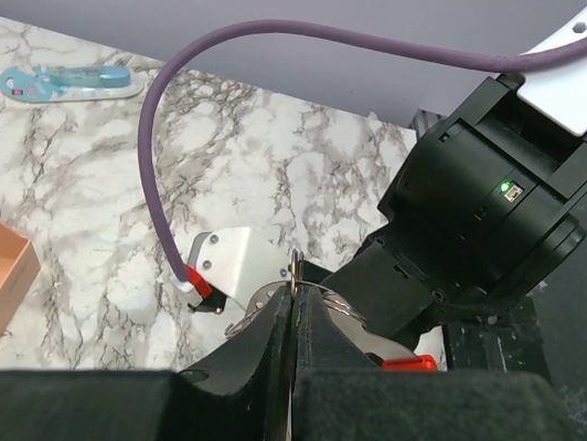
i need the depth for the point at column 228, row 104
Measure in cm. Tell me briefly. Around 64.4 centimeters.
closer to camera: the point at column 83, row 28 or the point at column 13, row 293? Tell me briefly. The nearer one is the point at column 13, row 293.
I'd like to know the distance between the point at column 83, row 28 and the point at column 243, row 344. Measure in cm. Tell me briefly. Close to 74.9 centimeters.
